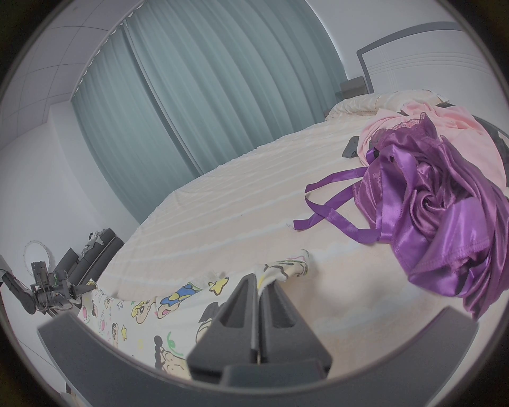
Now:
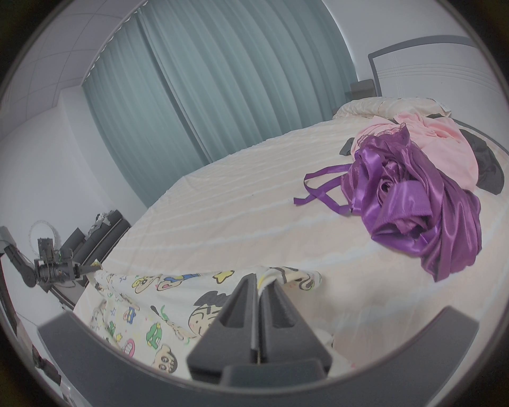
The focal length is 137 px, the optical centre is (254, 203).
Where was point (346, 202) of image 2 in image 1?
[366, 223]
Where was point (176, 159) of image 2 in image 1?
[166, 174]
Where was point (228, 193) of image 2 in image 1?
[215, 213]
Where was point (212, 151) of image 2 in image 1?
[203, 164]
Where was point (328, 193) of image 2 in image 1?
[338, 210]
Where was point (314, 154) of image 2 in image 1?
[312, 159]
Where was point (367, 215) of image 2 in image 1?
[401, 244]
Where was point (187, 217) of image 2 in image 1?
[170, 243]
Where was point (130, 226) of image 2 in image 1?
[122, 245]
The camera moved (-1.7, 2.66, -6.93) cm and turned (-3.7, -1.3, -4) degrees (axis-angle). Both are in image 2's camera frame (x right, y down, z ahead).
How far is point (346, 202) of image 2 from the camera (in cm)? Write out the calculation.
In image 1: (366, 223)
Lens distortion: too large to triangulate
Depth by eye: about 20.9 cm
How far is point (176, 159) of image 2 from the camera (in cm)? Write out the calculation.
In image 1: (166, 174)
Lens distortion: too large to triangulate
Depth by eye: about 147.4 cm
